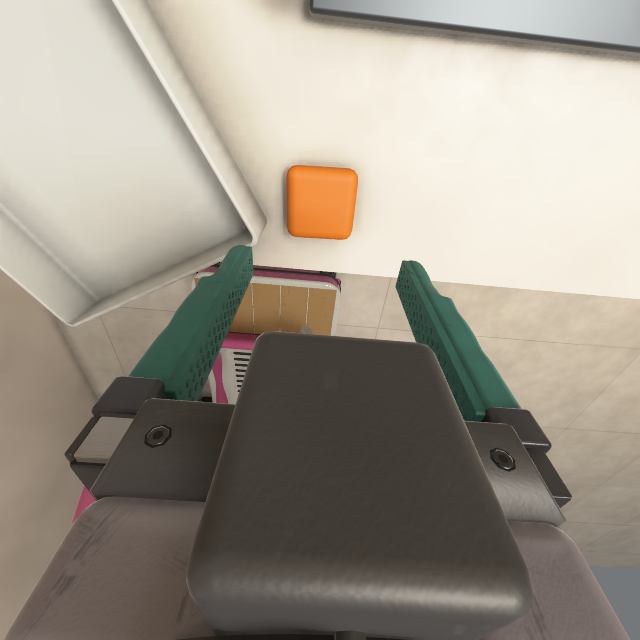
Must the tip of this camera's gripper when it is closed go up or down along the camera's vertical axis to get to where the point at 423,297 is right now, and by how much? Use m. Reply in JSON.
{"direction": "down", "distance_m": 0.020}

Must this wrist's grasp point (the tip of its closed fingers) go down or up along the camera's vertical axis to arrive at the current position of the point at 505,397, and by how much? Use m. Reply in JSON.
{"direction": "down", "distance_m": 0.052}

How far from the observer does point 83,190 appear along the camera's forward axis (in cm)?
26.2

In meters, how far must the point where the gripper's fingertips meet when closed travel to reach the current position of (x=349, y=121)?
0.143

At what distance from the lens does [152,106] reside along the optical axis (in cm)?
22.5

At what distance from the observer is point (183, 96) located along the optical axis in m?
0.196

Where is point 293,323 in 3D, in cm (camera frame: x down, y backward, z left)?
(1.2, -104.8, 9.3)

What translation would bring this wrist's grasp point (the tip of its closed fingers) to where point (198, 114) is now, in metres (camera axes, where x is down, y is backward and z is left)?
(-0.114, -0.043, 0.089)

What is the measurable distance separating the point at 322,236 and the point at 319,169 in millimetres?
54

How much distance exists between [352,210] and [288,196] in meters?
0.056

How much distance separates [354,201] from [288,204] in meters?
0.056

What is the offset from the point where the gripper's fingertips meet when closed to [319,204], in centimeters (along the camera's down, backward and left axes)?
(-6.8, -8.6, 0.4)

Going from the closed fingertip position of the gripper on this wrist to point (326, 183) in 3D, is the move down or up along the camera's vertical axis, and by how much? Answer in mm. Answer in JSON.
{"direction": "up", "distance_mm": 81}

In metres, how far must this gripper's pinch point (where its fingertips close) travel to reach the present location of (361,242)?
0.137

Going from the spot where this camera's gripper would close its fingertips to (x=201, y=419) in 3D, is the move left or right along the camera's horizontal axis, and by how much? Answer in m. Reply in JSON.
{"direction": "left", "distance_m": 0.028}

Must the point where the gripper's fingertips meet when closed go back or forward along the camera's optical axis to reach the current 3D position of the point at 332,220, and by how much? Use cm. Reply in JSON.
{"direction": "forward", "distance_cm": 9.3}

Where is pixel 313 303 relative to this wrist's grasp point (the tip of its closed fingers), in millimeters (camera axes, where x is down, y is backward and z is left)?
(-26, -831, 25)

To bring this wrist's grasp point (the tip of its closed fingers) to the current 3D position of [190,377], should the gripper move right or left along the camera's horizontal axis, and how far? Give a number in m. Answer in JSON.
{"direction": "left", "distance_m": 0.042}

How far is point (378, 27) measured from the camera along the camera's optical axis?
7.91 inches

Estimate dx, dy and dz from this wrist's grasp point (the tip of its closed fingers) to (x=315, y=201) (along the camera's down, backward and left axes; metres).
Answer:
(-0.070, -0.084, 0.007)
